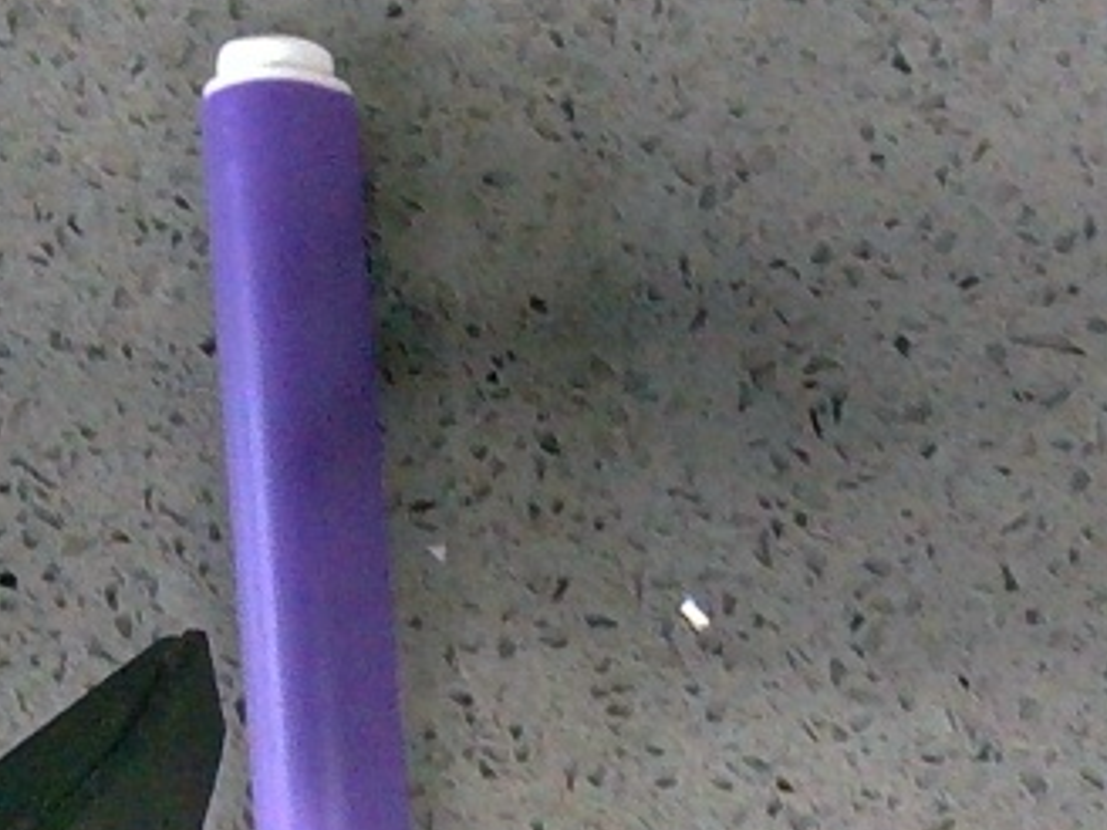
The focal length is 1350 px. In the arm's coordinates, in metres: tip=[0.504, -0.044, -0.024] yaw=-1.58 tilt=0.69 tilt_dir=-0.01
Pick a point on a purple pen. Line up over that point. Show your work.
Purple pen: pixel (278, 116)
Spot straight below the gripper: (703, 675)
Error right in the picture ≈ -0.044 m
Error up in the picture ≈ 0.054 m
Picture right, in the arm's axes = (cos(yaw), sin(yaw)) = (cos(-1.58), sin(-1.58)) = (-0.009, -1.000)
Picture up, in the arm's axes = (-sin(yaw), cos(yaw)) = (1.000, -0.009)
Move = error right * picture right + error up * picture up = -0.044 * (-0.009, -1.000) + 0.054 * (1.000, -0.009) = (0.054, 0.044) m
Target = tip + move = (0.504, -0.044) + (0.054, 0.044) = (0.558, 0.000) m
Length of the move = sqrt(0.054^2 + 0.044^2) = 0.070 m
Lined up to begin with (within 0.02 m)? 0.070 >= 0.02, so no
